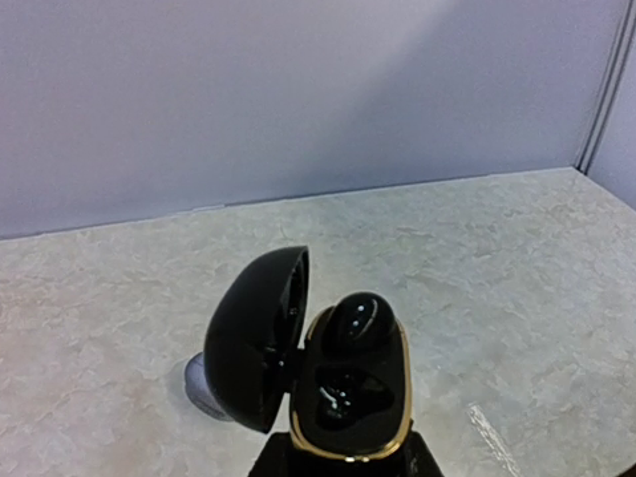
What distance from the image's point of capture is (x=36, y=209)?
0.510 meters

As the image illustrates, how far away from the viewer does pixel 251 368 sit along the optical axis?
72mm

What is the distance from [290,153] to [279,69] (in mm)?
121

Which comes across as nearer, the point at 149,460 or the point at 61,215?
the point at 149,460

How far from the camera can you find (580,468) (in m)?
0.316

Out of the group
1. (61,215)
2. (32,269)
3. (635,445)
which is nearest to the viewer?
(635,445)

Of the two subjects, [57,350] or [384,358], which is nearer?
[384,358]

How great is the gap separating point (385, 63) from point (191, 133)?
27.7 cm

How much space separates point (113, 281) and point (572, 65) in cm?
84.4

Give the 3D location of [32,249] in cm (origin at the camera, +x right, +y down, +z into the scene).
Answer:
(-35.1, 1.6, 48.1)

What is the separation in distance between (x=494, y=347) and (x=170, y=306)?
33.4cm

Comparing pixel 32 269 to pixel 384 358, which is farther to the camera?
pixel 32 269

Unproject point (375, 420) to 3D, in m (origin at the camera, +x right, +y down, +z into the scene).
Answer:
(0.010, 0.032, 0.074)

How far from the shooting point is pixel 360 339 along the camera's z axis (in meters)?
0.086

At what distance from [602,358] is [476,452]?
0.210m

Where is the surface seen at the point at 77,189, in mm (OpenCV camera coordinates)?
(-307, -60, 519)

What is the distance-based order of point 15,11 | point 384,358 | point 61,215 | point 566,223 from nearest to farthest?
point 384,358, point 15,11, point 61,215, point 566,223

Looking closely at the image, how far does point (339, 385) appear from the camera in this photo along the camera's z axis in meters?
0.079

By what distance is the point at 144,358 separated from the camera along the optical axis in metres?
0.384

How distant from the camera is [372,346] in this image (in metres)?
0.087

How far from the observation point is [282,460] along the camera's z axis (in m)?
0.081

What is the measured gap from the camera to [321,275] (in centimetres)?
50.7

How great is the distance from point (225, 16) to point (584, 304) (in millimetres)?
560
